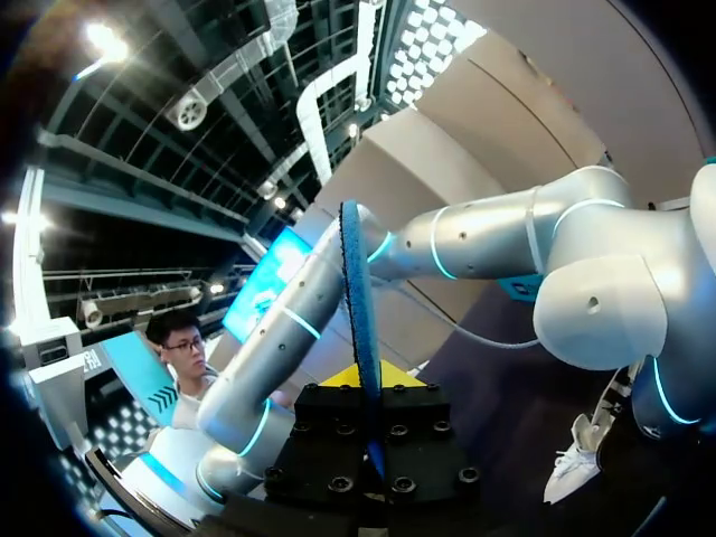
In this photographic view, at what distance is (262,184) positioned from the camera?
233.84 inches

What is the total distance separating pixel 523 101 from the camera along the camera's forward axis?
1.408 metres

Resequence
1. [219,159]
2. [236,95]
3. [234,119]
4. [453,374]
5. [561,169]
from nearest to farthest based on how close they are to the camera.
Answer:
[453,374] → [561,169] → [236,95] → [234,119] → [219,159]

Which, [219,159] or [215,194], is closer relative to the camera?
[219,159]

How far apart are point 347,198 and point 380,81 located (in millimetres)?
5756

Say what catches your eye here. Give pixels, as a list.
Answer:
- insole (358, 303)

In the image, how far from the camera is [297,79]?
394.7 cm

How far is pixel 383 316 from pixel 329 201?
1080mm

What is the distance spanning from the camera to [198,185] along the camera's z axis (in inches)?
173.66

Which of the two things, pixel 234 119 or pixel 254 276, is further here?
pixel 234 119

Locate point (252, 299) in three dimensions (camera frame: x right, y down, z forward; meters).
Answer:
(-0.963, 0.190, 1.690)

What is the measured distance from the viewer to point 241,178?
5.594m

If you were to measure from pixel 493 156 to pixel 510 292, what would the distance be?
178.2 centimetres

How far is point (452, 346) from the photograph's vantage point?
2.866ft

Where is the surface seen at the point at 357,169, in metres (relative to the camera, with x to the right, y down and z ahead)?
(-0.128, -0.832, 1.722)

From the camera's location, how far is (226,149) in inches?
175.85

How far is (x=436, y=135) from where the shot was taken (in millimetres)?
1820

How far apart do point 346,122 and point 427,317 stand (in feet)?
21.369
